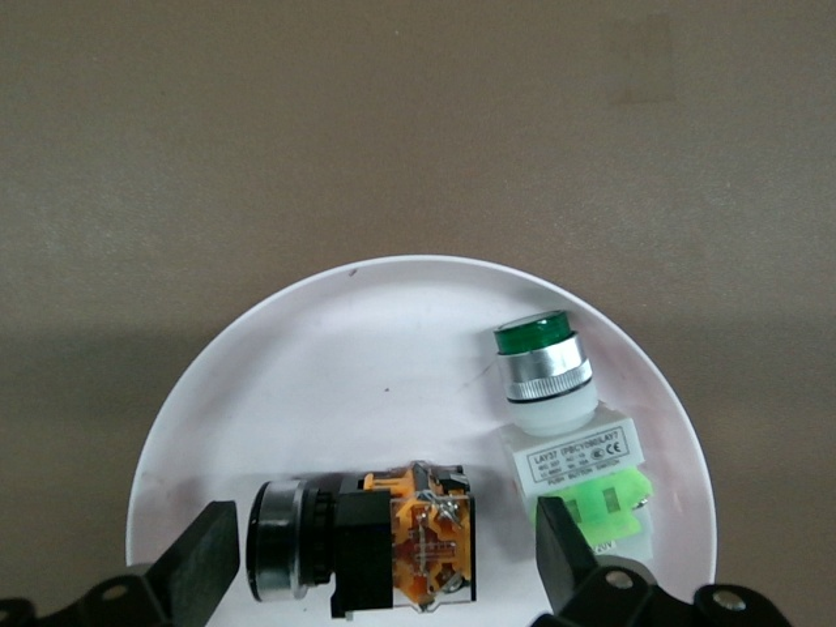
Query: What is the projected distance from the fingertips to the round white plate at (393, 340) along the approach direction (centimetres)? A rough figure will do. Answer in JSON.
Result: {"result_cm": 1}
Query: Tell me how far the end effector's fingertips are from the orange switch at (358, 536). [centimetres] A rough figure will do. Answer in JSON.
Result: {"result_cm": 2}
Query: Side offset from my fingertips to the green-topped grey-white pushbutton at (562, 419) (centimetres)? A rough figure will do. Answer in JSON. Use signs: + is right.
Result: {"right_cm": 5}
